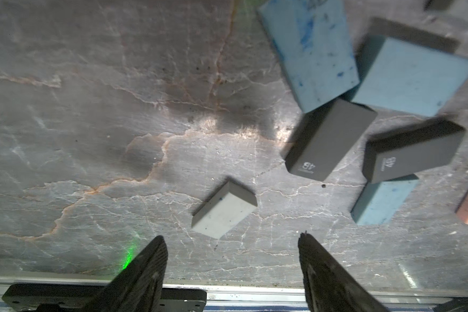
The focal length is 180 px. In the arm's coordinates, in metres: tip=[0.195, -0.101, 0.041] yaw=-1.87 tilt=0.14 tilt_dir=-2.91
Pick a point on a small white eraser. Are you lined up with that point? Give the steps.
Small white eraser: at (231, 205)
Where the gripper would land: (230, 206)
Error right in the image ~ 0.001 m
Error up in the image ~ 0.001 m
Image right, in the arm's axes = (cos(yaw), sin(yaw)) = (cos(-1.87), sin(-1.87)) = (-0.295, -0.956)
Image up, in the arm's axes = (-sin(yaw), cos(yaw)) = (0.956, -0.295)
Move = error right * image right + error up * image up = 0.001 * (-0.295, -0.956) + 0.001 * (0.956, -0.295) = (0.001, -0.001) m
New position = tip + move = (0.195, -0.101) + (0.001, -0.001) = (0.196, -0.102) m
Distance to move = sqrt(0.001**2 + (-0.001)**2) = 0.001 m
Lined up (within 0.02 m)? 0.001 < 0.02, so yes
